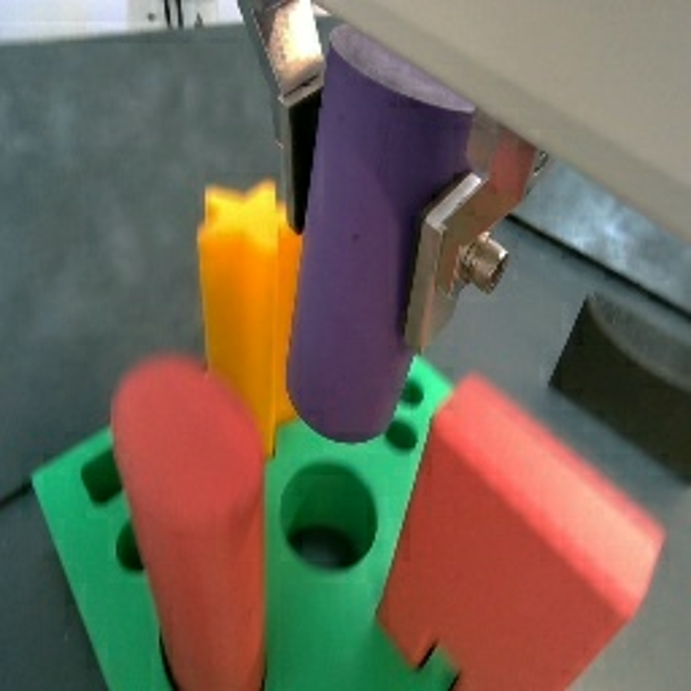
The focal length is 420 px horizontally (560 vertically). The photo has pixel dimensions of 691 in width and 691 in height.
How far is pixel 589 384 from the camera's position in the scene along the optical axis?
363 mm

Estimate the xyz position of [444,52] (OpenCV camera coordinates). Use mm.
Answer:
(16, -33, 62)

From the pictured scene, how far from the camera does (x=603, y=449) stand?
349 millimetres

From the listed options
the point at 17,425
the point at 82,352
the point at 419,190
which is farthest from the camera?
the point at 82,352

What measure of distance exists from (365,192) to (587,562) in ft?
0.30

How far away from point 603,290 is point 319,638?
0.49m

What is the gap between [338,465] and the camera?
0.25 m

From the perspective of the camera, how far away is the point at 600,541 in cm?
11.1

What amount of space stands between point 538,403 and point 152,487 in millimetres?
350

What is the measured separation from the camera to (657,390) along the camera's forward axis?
1.080 ft

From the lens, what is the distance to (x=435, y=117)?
0.10 meters

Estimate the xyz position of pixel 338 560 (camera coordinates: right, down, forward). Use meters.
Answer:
(0.001, 0.097, 0.259)

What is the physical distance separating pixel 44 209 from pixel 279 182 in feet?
0.64

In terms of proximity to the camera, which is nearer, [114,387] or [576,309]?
[114,387]

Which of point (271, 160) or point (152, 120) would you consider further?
point (271, 160)

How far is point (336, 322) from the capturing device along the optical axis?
126 millimetres

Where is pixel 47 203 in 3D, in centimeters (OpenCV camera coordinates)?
(-19.8, -7.4, 28.5)

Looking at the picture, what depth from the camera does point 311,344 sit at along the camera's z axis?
0.13m

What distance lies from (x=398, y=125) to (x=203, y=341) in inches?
11.09

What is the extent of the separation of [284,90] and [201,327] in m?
0.25

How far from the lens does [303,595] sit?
0.20 m

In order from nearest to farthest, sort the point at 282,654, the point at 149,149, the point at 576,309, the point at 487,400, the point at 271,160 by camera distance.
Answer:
the point at 487,400 → the point at 282,654 → the point at 149,149 → the point at 271,160 → the point at 576,309

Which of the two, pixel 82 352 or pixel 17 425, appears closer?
pixel 17 425
